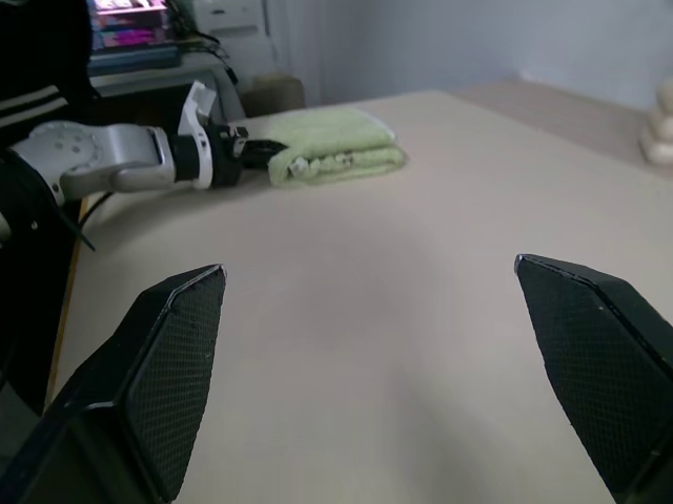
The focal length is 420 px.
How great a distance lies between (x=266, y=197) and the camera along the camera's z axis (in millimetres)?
444

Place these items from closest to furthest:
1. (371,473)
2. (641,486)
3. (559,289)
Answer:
(641,486), (559,289), (371,473)

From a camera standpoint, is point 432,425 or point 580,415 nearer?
point 580,415

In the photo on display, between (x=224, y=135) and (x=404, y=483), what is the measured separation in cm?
37.3

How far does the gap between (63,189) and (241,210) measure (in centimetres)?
15.7

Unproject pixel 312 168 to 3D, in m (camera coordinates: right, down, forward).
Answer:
(-0.023, -0.095, 0.472)

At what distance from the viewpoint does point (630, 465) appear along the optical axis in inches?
2.51

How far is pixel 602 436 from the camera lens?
0.230 ft

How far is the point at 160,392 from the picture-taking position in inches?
2.54

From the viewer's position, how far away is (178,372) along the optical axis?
71mm

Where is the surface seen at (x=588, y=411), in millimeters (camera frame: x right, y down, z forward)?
(46, 29, 74)

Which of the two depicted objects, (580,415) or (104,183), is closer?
(580,415)

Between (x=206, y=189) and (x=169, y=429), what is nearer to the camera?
(x=169, y=429)

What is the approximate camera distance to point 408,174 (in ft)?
1.55

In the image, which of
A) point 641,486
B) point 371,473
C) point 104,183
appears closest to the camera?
point 641,486

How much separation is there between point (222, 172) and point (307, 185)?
0.09 meters

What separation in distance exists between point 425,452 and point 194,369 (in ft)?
0.54

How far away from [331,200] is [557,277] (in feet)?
1.17

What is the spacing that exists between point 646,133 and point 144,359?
58.5 cm

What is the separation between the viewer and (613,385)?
0.07 m

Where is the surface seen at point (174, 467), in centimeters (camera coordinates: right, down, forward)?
(-2.6, 3.6, 6.8)

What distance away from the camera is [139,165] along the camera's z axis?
1.284ft

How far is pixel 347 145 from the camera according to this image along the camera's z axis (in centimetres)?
50.3
